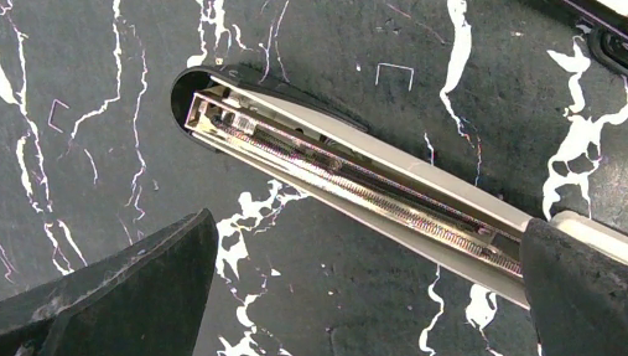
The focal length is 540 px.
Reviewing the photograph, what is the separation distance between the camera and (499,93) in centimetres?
17.5

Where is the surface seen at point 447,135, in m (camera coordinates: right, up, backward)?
(0.048, 0.015, -0.185)

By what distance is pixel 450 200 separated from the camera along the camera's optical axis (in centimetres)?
17.8

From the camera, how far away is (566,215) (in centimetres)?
17.6

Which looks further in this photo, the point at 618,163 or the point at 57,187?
the point at 57,187

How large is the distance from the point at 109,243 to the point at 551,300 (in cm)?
20.1

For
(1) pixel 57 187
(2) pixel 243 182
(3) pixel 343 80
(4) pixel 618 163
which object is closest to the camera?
(4) pixel 618 163

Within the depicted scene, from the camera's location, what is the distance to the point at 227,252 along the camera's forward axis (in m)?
0.234

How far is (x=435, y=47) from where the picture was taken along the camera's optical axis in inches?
6.99

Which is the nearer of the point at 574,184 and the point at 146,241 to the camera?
the point at 146,241

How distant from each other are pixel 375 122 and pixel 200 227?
0.263 feet

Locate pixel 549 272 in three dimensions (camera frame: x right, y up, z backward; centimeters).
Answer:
(5.4, -2.2, -11.9)

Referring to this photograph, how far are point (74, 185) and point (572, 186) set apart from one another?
0.686 ft

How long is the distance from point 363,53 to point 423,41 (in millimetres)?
21

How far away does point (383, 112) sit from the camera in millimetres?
191

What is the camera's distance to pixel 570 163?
6.82 inches

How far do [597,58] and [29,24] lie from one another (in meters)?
0.222

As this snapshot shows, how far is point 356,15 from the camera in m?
0.184

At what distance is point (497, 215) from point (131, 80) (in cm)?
15.2

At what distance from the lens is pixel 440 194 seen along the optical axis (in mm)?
178

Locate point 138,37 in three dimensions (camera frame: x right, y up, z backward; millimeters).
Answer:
(-68, 55, -217)

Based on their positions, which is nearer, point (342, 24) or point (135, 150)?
point (342, 24)

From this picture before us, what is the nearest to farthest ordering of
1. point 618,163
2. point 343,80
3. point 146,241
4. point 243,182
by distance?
point 146,241 → point 618,163 → point 343,80 → point 243,182
